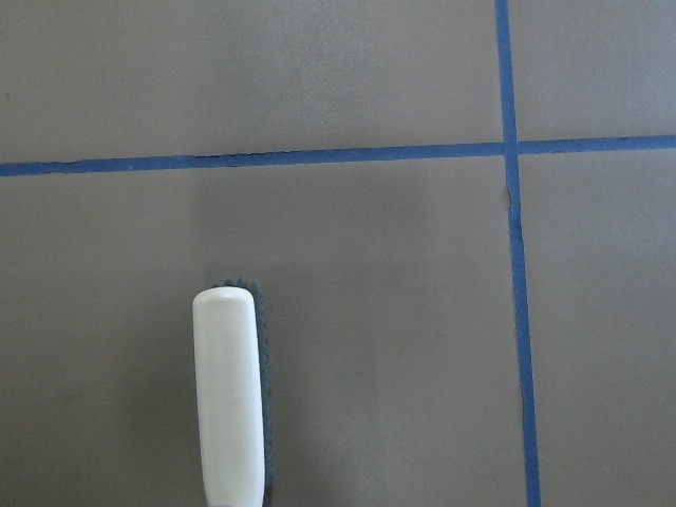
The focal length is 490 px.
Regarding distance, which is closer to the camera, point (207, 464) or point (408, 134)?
point (207, 464)

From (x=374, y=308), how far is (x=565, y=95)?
0.222m

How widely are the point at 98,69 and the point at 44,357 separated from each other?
22.2cm

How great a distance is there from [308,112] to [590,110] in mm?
218

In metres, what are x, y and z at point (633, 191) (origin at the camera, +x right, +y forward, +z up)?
(0.226, 0.375, 0.046)

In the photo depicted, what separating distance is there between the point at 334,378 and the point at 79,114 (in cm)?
27.8

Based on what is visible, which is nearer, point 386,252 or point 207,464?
point 207,464

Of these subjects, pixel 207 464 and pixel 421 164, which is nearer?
pixel 207 464

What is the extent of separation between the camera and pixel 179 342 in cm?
36.4

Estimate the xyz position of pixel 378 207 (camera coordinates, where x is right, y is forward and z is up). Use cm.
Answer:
(3.0, 37.1, 3.4)

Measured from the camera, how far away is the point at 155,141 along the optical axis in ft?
1.217

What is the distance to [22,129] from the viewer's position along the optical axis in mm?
370

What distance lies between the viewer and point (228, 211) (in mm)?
369

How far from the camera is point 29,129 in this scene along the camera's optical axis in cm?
37.0

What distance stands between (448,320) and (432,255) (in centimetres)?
5.1

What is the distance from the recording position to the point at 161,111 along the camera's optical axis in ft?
1.222

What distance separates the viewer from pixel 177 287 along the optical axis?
36.6 cm

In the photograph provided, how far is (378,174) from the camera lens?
1.221 ft

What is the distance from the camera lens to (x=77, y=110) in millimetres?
372

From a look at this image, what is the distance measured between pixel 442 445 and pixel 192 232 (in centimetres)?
24.4

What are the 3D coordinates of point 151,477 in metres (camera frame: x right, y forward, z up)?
(-0.138, 0.358, -0.166)
